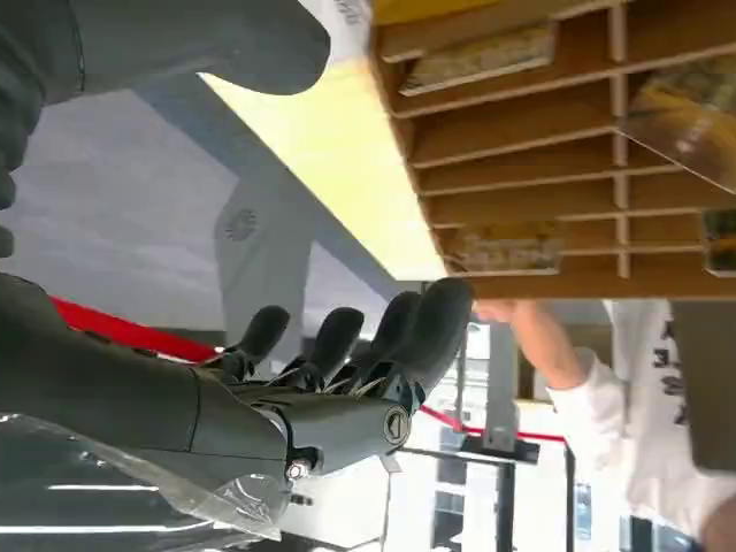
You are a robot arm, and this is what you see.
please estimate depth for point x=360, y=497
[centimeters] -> about 490.9 cm
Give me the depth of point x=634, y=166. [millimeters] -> about 231 mm
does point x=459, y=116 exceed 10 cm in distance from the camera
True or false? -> true
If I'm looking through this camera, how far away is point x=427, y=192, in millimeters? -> about 278 mm
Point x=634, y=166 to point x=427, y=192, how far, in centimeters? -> about 10.0 cm
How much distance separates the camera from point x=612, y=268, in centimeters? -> about 29.2 cm
